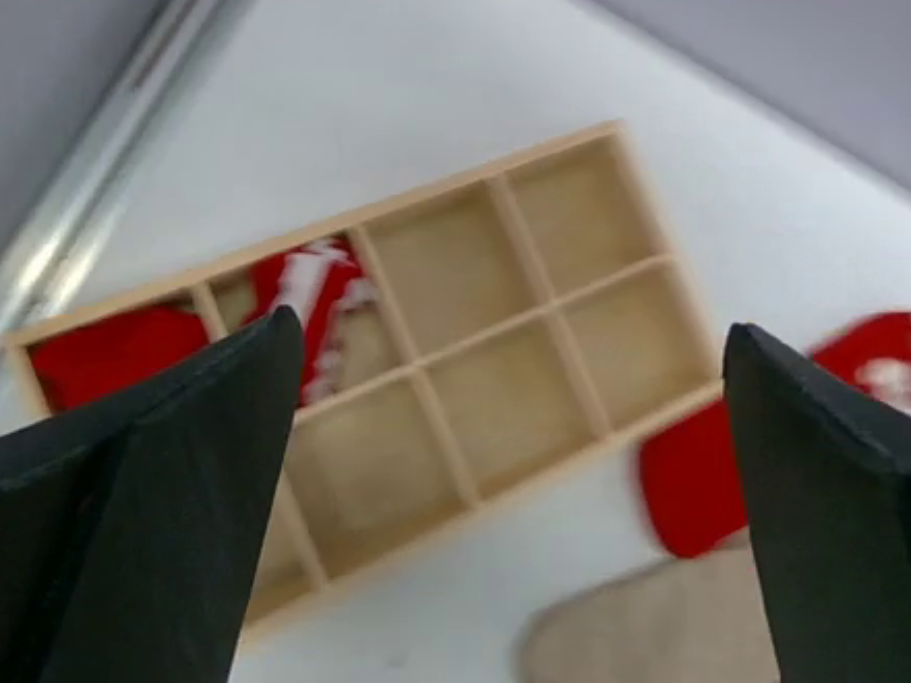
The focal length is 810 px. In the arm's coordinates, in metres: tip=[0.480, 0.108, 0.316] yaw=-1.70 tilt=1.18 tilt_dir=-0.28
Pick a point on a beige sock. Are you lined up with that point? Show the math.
Beige sock: pixel (661, 644)
Where the gripper would land if lowered vertically: (334, 414)
Error right in the image ~ 0.184 m
Error up in the image ~ -0.116 m
Image right, in the arm's axes = (cos(yaw), sin(yaw)) = (cos(-1.70), sin(-1.70)) = (-0.129, -0.992)
Image up, in the arm's axes = (-sin(yaw), cos(yaw)) = (0.992, -0.129)
Move = error right * image right + error up * image up = 0.184 * (-0.129, -0.992) + (-0.116) * (0.992, -0.129) = (-0.139, -0.168) m
New position = tip + move = (0.480, 0.108) + (-0.139, -0.168) = (0.341, -0.060) m
Length of the move = sqrt((-0.139)**2 + (-0.168)**2) = 0.218 m
Lined up (within 0.02 m)? 0.218 >= 0.02, so no
